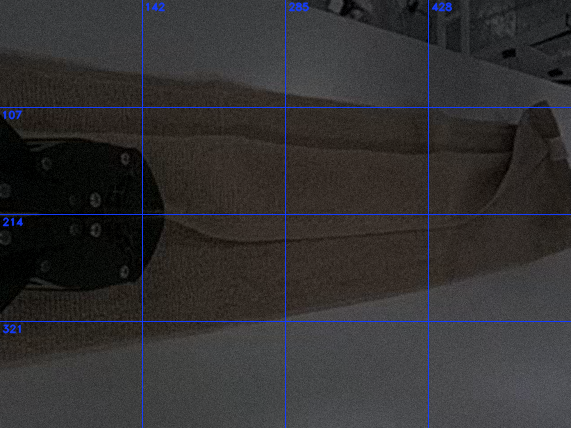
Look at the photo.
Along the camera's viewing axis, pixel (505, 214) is 38 cm out.
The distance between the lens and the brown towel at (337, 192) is 28 cm.
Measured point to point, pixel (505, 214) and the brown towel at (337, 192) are 21 cm apart.
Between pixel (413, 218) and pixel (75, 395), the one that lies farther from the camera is pixel (413, 218).
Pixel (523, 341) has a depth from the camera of 40 cm.
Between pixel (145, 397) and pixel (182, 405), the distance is 2 cm.
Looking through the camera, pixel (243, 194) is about 24 cm away.
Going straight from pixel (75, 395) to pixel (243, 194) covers 14 cm.
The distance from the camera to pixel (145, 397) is 22 cm.
